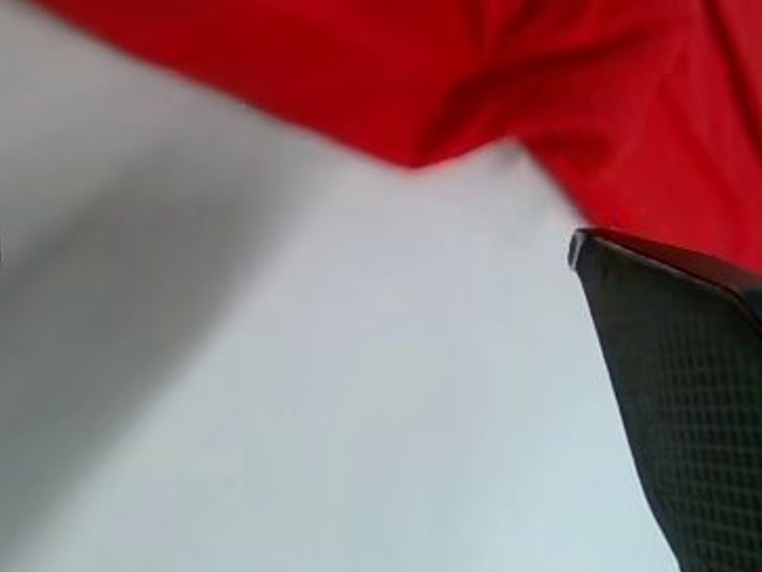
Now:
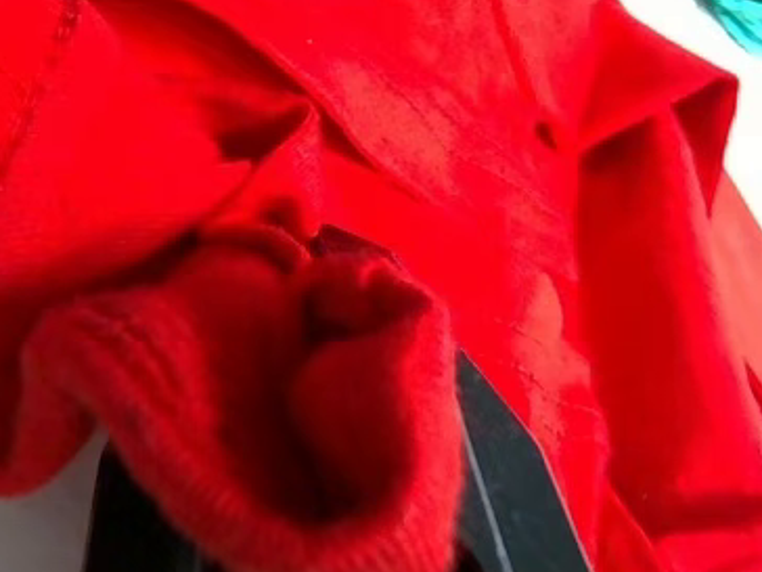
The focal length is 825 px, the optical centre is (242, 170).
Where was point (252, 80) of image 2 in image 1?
out of view
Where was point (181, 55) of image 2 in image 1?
out of view
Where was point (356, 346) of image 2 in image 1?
on the gripper
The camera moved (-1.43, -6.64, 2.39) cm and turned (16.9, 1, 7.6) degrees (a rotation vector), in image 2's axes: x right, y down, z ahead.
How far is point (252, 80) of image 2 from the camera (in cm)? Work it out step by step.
In image 1: out of view, so can't triangulate
Estimated depth ≈ 11.3 cm
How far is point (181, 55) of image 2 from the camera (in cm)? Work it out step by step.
In image 1: out of view, so can't triangulate
Estimated depth ≈ 11.0 cm
